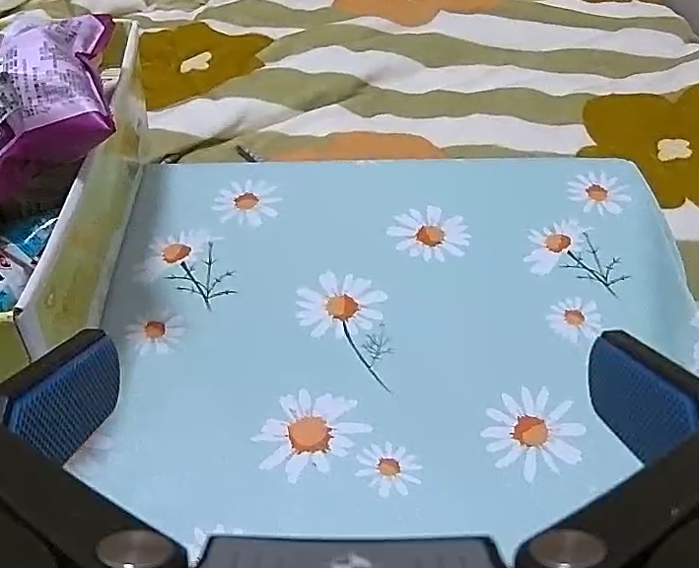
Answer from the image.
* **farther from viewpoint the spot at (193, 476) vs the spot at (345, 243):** the spot at (345, 243)
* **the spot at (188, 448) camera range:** 16.7 in
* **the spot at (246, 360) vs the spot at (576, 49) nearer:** the spot at (246, 360)
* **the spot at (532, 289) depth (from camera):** 20.1 in
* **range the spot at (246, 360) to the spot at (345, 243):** 4.9 in
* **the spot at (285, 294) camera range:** 20.0 in
